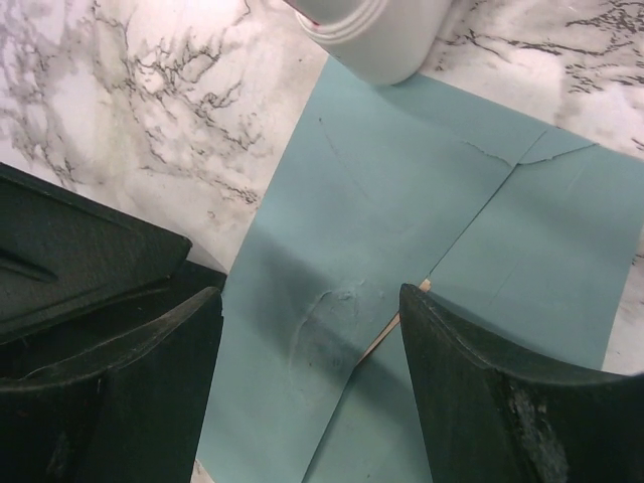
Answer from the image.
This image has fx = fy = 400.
**Question:** Range to the marble table at [131, 121], in inches?
**Answer:** approximately 9.9 in

**Question:** Along the viewing direction, how far away is the white post at [377, 35], in inches?
**Answer:** approximately 4.5 in

**Question:** Camera distance of the envelope at [403, 201], in inches?
**Answer:** approximately 6.1 in

**Question:** If you measured from the camera, would point [28, 363] or point [68, 389] be closer?
**Answer:** point [68, 389]

